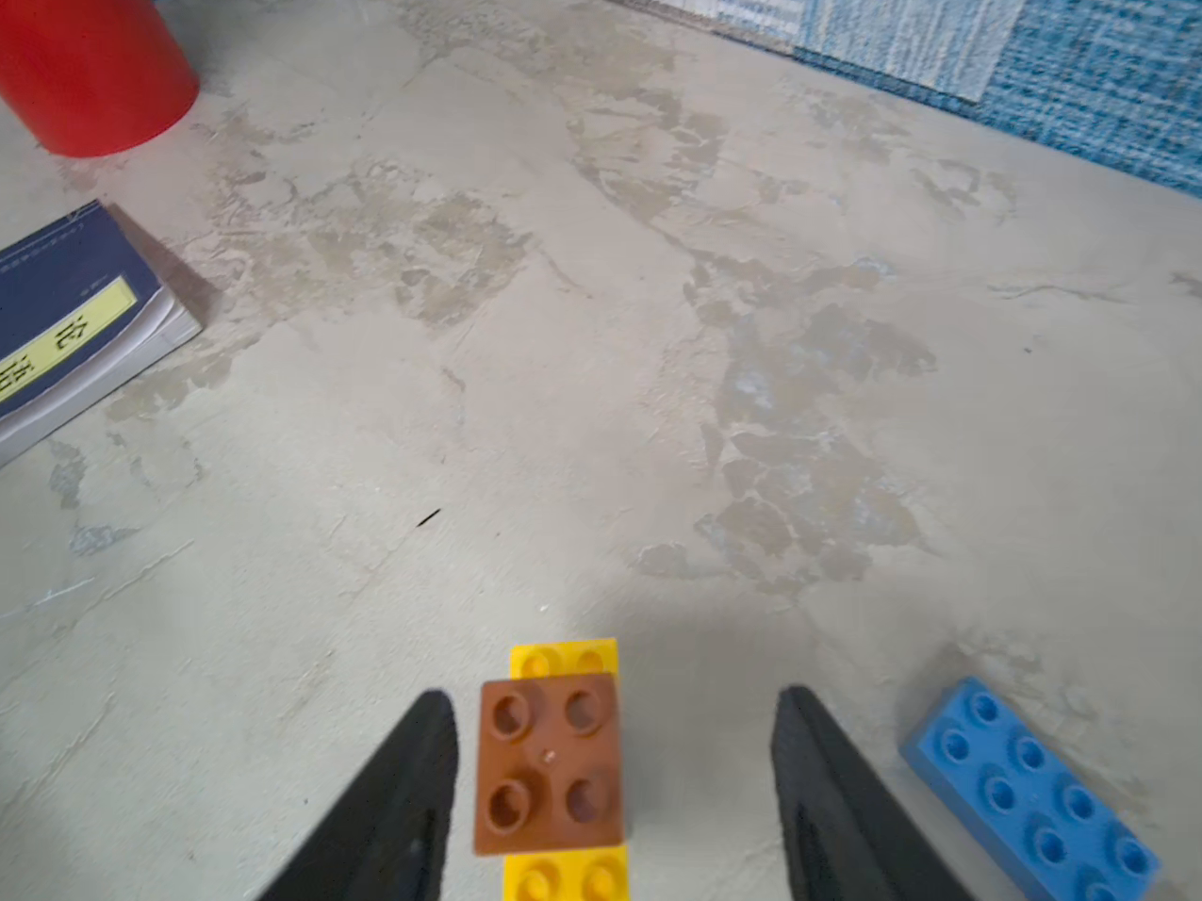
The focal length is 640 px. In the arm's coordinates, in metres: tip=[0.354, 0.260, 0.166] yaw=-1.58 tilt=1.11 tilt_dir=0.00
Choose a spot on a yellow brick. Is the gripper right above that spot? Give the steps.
Yellow brick: at (565, 896)
Where the gripper would land: (623, 785)
Error right in the picture ≈ -0.014 m
Error up in the picture ≈ -0.018 m
Picture right, in the arm's axes = (cos(yaw), sin(yaw)) = (cos(-1.58), sin(-1.58)) = (-0.009, -1.000)
Picture up, in the arm's axes = (-sin(yaw), cos(yaw)) = (1.000, -0.009)
Move = error right × picture right + error up × picture up = -0.014 × (-0.009, -1.000) + (-0.018) × (1.000, -0.009) = (-0.018, 0.014) m
Target = tip + move = (0.354, 0.260) + (-0.018, 0.014) = (0.336, 0.274) m
Distance to move = √((-0.018)² + 0.014²) = 0.023 m
Lined up (within 0.02 m)? 0.023 ≥ 0.02, so no
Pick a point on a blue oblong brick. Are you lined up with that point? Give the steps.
Blue oblong brick: at (1033, 810)
Where the gripper would land: (623, 785)
Error right in the picture ≈ 0.127 m
Error up in the picture ≈ 0.002 m
Picture right, in the arm's axes = (cos(yaw), sin(yaw)) = (cos(-1.58), sin(-1.58)) = (-0.009, -1.000)
Picture up, in the arm's axes = (-sin(yaw), cos(yaw)) = (1.000, -0.009)
Move = error right × picture right + error up × picture up = 0.127 × (-0.009, -1.000) + 0.002 × (1.000, -0.009) = (0.001, -0.127) m
Target = tip + move = (0.354, 0.260) + (0.001, -0.127) = (0.355, 0.133) m
Distance to move = √(0.001² + (-0.127)²) = 0.127 m
Lined up (within 0.02 m)? 0.127 ≥ 0.02, so no
